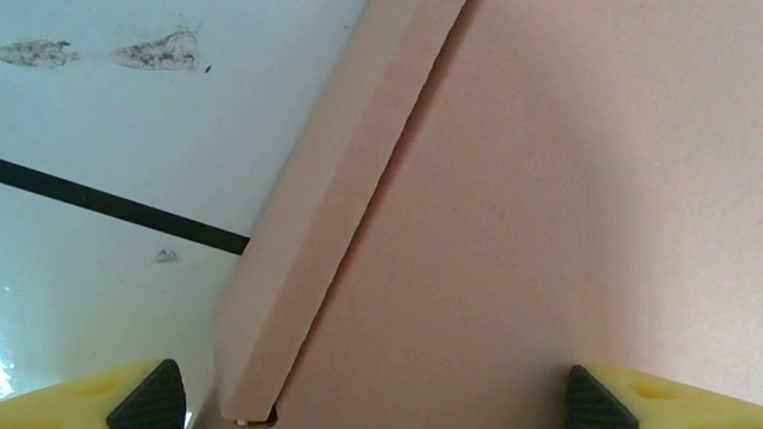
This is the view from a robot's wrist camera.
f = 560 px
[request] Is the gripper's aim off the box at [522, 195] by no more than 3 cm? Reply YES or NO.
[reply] NO
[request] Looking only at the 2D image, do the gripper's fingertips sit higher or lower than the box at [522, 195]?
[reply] lower
